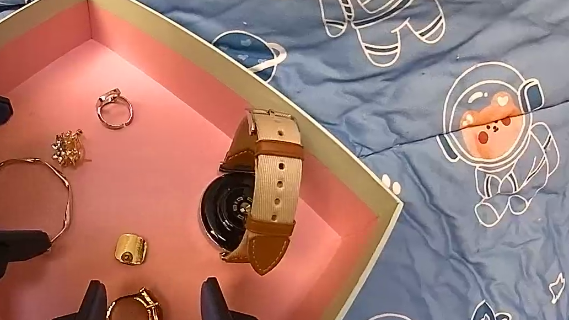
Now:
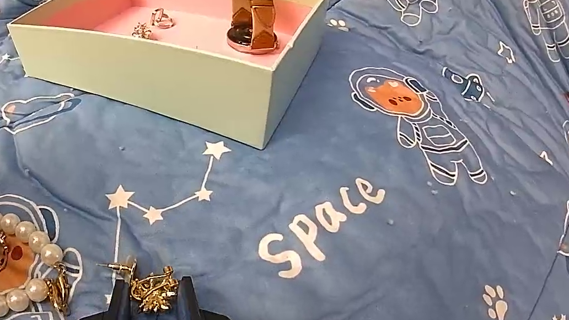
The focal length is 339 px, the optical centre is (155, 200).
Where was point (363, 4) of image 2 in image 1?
[441, 167]
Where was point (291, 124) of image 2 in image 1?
out of view
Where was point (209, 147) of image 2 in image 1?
out of view
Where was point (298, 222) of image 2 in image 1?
out of view
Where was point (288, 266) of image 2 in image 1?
out of view
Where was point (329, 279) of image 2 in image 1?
out of view
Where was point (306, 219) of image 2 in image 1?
out of view
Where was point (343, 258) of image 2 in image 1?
out of view
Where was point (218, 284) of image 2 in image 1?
out of view
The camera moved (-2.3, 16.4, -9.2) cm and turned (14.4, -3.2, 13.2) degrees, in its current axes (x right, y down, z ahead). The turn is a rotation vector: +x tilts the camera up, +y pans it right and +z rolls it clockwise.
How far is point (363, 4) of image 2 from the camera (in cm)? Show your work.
In image 1: (441, 167)
Lens distortion: too large to triangulate
Depth by eye: about 23.7 cm
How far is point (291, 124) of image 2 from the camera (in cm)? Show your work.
In image 1: out of view, so can't triangulate
Depth by eye: about 17.8 cm
